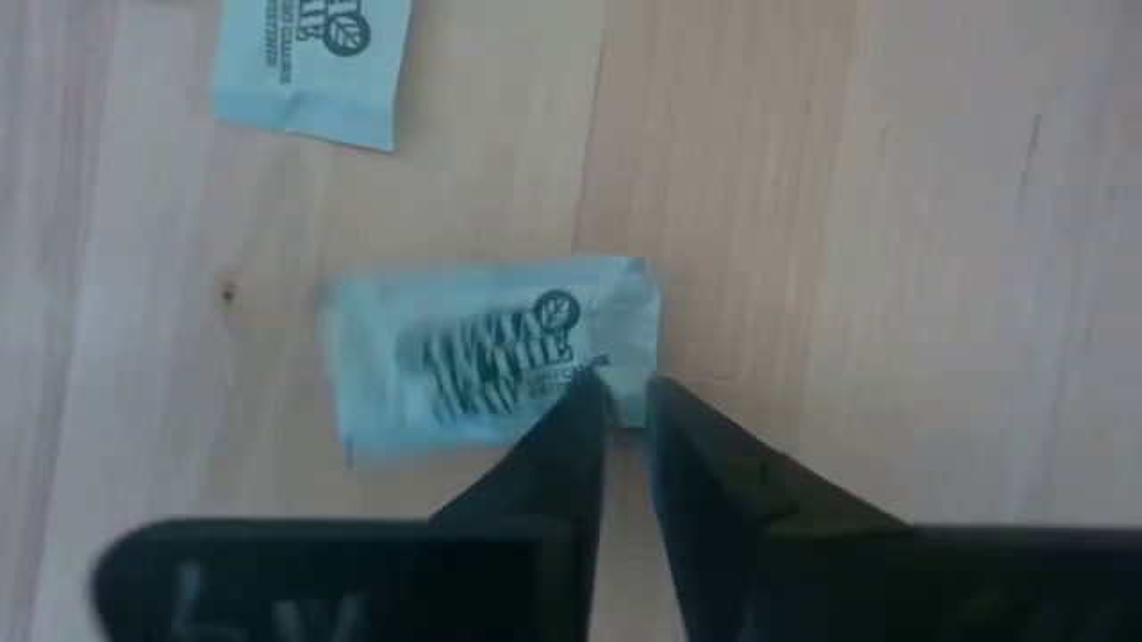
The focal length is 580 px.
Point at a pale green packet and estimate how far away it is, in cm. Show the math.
Pixel: (461, 341)
Edges: (329, 369), (657, 337)
Size in the image = sqrt((657 - 329)**2 + (369 - 337)**2) = 330 px
Physical size ~ 5.2 cm
Depth = focal length * physical size / size in the image = 580 * 5.2 / 330 = 9.1 cm
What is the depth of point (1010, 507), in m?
0.09
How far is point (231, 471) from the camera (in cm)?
9.4
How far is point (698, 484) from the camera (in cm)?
7.7
